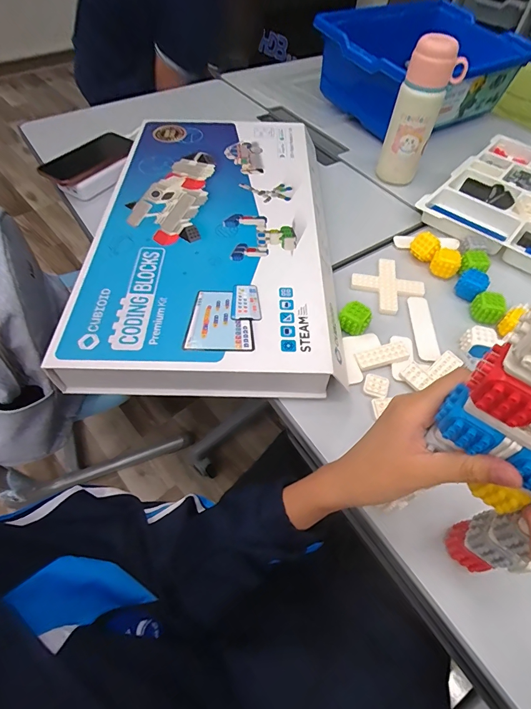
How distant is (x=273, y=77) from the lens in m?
0.95

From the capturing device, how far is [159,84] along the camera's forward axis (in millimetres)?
1024

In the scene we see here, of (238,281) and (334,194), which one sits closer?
(238,281)

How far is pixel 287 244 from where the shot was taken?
0.50 m

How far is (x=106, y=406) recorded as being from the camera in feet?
2.27

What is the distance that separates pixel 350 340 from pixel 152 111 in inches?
30.83

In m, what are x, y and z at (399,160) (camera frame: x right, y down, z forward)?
(0.239, -0.344, 0.666)

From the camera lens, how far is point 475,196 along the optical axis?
0.65 meters

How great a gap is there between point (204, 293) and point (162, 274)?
0.06m

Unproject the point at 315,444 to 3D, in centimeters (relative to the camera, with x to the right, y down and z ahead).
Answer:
(5.7, 10.3, 42.7)

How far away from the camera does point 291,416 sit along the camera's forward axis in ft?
1.41

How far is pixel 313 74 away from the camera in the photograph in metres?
0.96

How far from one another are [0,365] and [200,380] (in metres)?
0.29

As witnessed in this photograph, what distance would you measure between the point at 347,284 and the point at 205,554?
1.277ft

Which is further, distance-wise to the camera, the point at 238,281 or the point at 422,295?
the point at 422,295

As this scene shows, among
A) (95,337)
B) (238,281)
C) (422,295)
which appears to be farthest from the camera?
(422,295)

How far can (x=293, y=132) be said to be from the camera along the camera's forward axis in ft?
2.25

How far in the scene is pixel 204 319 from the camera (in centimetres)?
41.8

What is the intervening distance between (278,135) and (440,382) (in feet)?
1.95

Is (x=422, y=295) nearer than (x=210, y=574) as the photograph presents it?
No

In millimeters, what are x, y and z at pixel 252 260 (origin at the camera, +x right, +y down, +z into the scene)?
(-17, -122, 485)

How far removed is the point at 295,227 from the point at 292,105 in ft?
1.84

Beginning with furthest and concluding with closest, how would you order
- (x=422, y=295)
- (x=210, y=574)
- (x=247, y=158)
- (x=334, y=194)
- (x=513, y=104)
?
(x=513, y=104), (x=334, y=194), (x=247, y=158), (x=422, y=295), (x=210, y=574)
